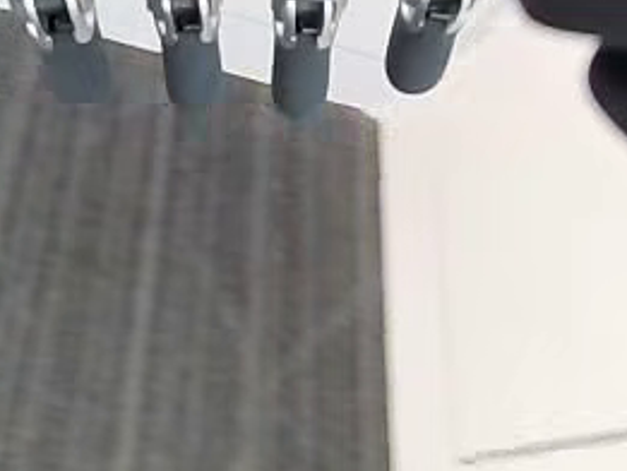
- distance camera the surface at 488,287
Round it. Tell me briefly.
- I'd say 28 in.
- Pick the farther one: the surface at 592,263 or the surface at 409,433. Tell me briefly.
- The surface at 409,433 is further.
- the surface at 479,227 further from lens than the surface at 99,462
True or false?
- true
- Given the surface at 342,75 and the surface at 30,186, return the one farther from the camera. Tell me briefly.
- I'd go with the surface at 342,75.
